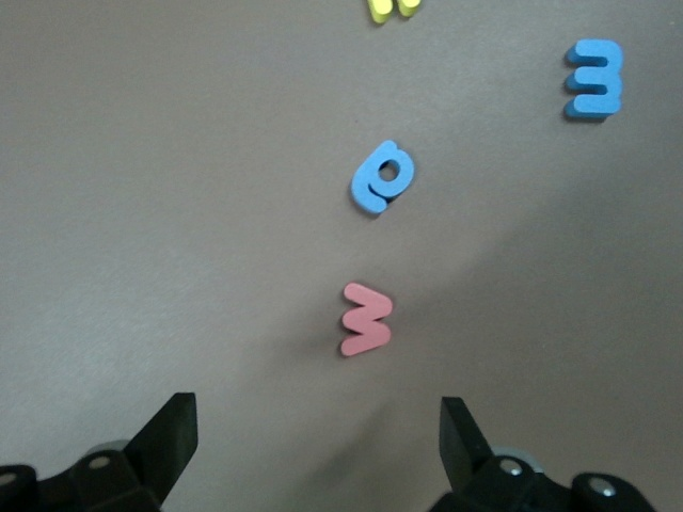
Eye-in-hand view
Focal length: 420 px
(1) Taking horizontal pixel position as a number rising toward the right, does the E-shaped letter at (593, 79) score lower than the a-like letter at (381, 176)?
Solution: no
(2) Scanning this image left to right, as in English, would you reach the E-shaped letter at (593, 79) after or before the centre?
Solution: after
(3) A caption banner slides in from one edge of the photo. From which edge, bottom or top, must it come to cover the E-shaped letter at (593, 79) before the a-like letter at (381, 176)?
Solution: top
